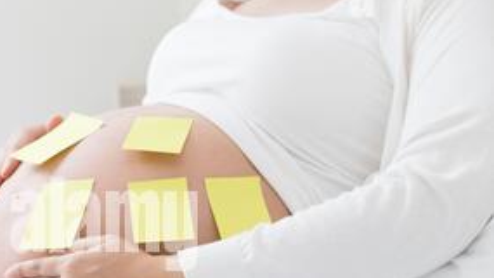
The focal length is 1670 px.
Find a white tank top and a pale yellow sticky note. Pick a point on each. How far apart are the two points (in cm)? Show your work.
White tank top: pixel (285, 92), depth ≈ 150.4 cm
Pale yellow sticky note: pixel (59, 139), depth ≈ 161.4 cm
Gap in the image plane ≈ 20.8 cm
Depth gap = 161.4 − 150.4 = 11.0 cm
Total distance = √(gap in the image plane² + depth gap²) = √(20.8² + 11.0²) = 23.5 cm
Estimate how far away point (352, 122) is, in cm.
148.9
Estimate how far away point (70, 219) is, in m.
1.48
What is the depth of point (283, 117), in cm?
149.7
